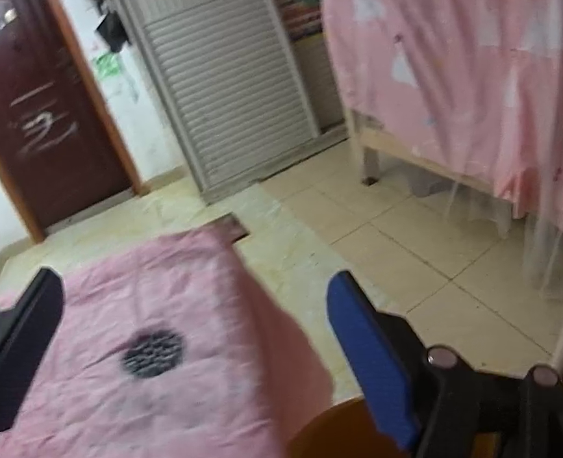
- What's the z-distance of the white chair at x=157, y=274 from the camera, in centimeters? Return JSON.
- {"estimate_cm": null}
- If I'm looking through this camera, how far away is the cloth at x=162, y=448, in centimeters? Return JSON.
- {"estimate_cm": 20}
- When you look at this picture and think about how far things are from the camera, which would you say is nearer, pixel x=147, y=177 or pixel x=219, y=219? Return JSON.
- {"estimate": "pixel x=219, y=219"}
